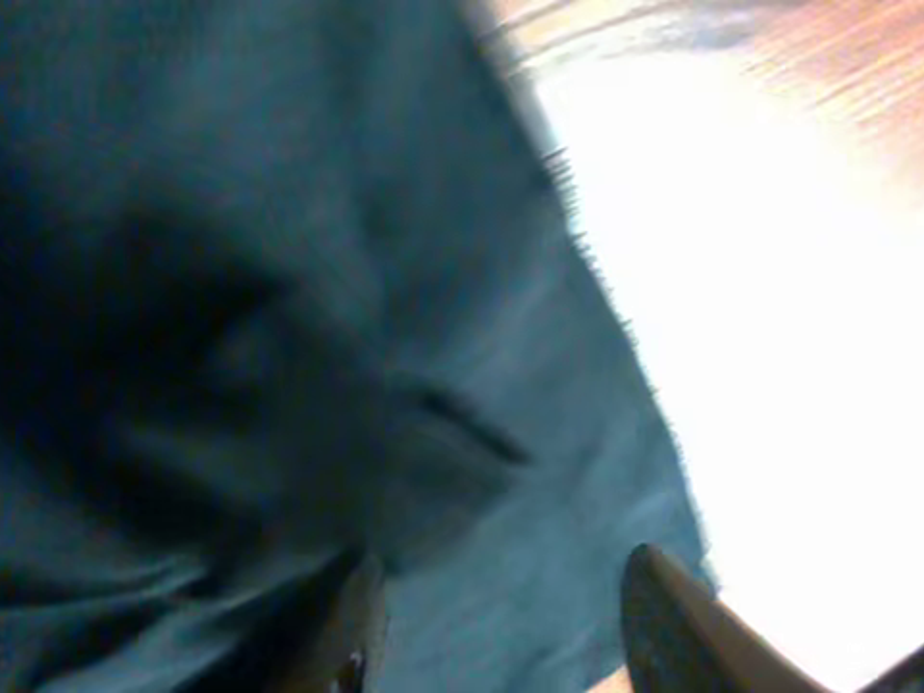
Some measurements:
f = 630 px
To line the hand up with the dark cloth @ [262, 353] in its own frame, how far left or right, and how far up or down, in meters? 0.042 to the left, 0.025 up
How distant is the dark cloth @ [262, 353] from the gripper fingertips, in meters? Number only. 0.055
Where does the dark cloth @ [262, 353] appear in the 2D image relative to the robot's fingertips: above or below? above
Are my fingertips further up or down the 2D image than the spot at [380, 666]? up
